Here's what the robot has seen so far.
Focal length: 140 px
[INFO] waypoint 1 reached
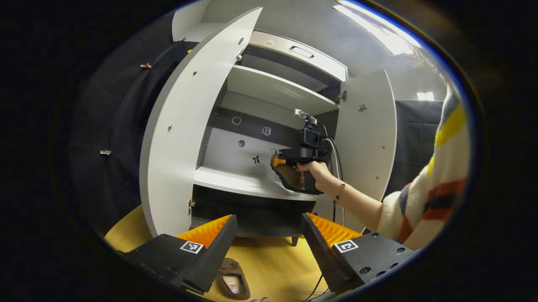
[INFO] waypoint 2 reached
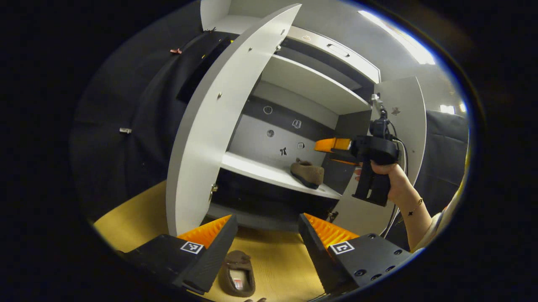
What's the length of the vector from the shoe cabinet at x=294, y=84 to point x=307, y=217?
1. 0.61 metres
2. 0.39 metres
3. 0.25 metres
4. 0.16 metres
1. 0.61 metres

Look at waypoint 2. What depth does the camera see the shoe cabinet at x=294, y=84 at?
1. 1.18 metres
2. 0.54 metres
2. 0.54 metres

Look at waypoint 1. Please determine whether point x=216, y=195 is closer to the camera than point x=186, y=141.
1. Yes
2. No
2. No

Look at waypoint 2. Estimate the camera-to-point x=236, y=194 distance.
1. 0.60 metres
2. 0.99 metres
1. 0.60 metres

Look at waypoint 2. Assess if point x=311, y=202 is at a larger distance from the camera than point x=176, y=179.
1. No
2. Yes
2. Yes

